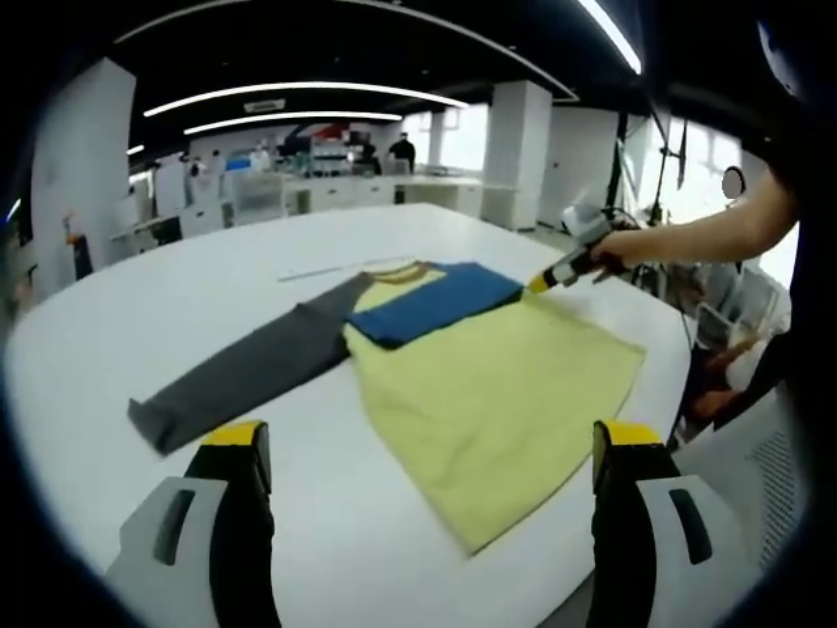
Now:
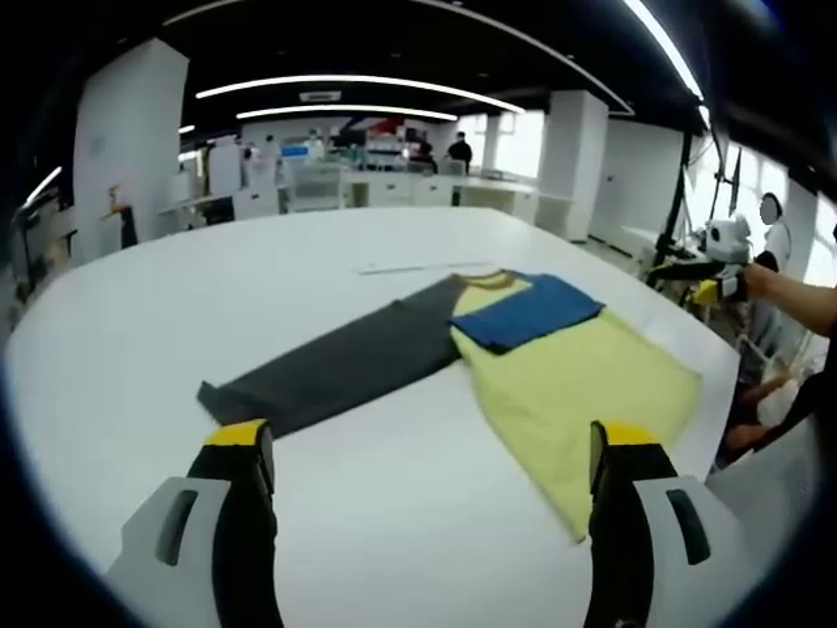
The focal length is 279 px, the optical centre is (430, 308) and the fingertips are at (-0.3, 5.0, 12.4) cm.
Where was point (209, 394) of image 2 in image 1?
[136, 410]
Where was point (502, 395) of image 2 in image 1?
[389, 393]
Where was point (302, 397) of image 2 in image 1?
[205, 405]
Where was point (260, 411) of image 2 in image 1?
[173, 421]
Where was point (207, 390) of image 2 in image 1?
[134, 406]
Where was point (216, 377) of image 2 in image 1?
[141, 393]
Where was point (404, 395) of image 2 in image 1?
[293, 398]
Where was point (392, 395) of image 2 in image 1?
[281, 399]
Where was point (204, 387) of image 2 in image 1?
[132, 404]
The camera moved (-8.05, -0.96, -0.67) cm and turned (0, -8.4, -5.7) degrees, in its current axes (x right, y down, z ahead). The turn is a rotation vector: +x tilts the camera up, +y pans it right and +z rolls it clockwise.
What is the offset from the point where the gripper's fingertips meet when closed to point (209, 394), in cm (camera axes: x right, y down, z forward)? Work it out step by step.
In image 1: (136, 410)
Lens distortion: too large to triangulate
Depth ~ 20.5 cm
Right of the camera ~ -22.3 cm
Down from the camera ~ 8.7 cm
From the fingertips = (right, down, depth) - fingertips = (-22.3, 8.7, 20.5) - (-0.3, 5.0, 12.4) = (-22.0, 3.7, 8.1) cm
Would closing now pinch that exact spot? no
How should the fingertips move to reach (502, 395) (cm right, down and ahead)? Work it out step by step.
In image 1: (389, 393)
Lens distortion: too large to triangulate
Depth ~ 25.6 cm
Right of the camera ~ 7.1 cm
Down from the camera ~ 8.5 cm
From the fingertips = (right, down, depth) - fingertips = (7.1, 8.5, 25.6) - (-0.3, 5.0, 12.4) = (7.4, 3.5, 13.2) cm
Would closing now pinch that exact spot? no
